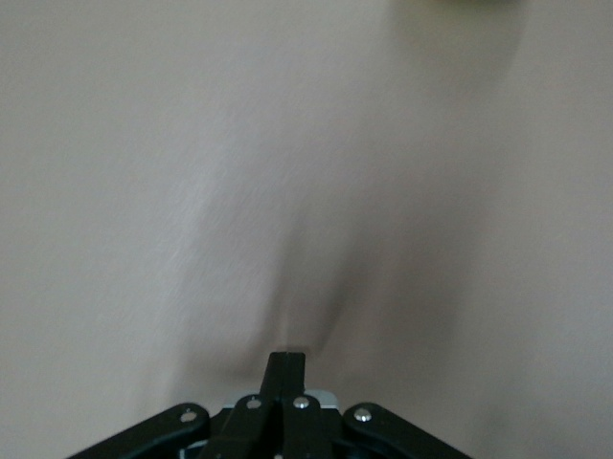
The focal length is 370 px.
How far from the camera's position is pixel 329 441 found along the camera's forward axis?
3.66 inches

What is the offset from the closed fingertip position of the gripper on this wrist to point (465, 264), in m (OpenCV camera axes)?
(0.080, -0.049, 0.000)

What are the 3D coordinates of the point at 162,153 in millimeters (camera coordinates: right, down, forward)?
(-61, -34, 154)

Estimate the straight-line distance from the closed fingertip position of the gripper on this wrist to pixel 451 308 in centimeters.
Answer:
7.9

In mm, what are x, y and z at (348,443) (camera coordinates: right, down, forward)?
(11, 61, 107)

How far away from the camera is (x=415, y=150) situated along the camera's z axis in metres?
0.16

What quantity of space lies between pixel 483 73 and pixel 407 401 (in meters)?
0.15

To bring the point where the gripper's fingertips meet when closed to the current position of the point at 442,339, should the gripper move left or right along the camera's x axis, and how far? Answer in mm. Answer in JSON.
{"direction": "right", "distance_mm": 69}

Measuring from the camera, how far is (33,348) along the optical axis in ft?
0.50

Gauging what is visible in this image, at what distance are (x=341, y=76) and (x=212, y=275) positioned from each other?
0.10 meters

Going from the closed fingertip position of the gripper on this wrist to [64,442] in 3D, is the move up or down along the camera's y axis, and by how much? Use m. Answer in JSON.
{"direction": "down", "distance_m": 0.025}

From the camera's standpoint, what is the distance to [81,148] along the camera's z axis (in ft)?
0.50

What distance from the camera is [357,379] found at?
162 mm

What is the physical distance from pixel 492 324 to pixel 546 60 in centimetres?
12.0

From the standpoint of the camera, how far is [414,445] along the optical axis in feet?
0.32

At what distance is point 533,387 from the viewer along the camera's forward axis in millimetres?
167

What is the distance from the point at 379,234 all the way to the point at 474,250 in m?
0.04

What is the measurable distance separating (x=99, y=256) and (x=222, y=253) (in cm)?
5.1

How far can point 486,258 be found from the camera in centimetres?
16.5

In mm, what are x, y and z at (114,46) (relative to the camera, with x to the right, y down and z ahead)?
(-80, -77, 152)

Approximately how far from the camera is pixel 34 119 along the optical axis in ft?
0.49

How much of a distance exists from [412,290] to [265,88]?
108mm
